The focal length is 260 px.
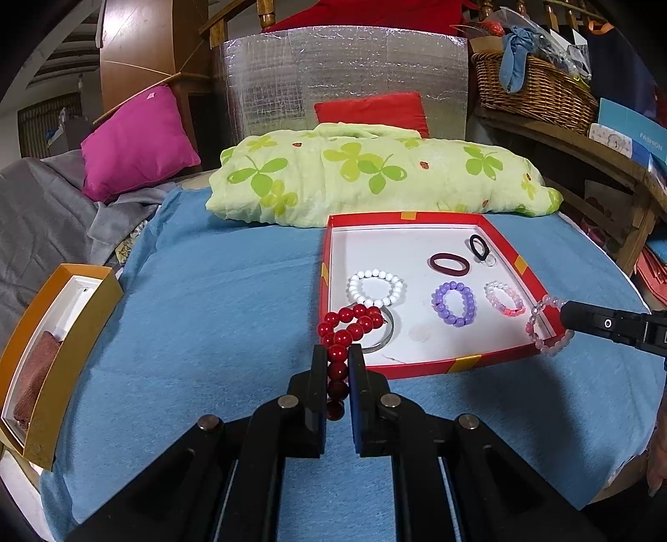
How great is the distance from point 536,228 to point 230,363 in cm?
59.8

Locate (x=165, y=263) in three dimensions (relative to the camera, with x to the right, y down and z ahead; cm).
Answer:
(-31.3, -4.3, 40.3)

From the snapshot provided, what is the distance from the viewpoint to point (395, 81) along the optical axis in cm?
73.5

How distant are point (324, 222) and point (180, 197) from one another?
0.385 meters

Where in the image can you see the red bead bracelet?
[348, 329]

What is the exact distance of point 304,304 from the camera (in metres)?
0.293

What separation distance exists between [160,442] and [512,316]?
39.4 cm

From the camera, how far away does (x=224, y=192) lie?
0.405 m

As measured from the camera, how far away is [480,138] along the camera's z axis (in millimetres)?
876

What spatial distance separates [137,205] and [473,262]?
752mm

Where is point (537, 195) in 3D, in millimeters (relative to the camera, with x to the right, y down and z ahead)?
(469, -209, 420)

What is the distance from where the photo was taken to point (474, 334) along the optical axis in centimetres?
23.4

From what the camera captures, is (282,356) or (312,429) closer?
(312,429)

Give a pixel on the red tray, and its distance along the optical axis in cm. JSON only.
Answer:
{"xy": [425, 367], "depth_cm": 19.5}

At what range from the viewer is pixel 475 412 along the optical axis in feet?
0.578

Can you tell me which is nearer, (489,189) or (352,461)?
(352,461)

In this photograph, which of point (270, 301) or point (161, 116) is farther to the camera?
point (161, 116)

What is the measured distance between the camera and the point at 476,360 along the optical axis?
190mm

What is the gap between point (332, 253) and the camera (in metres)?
0.358
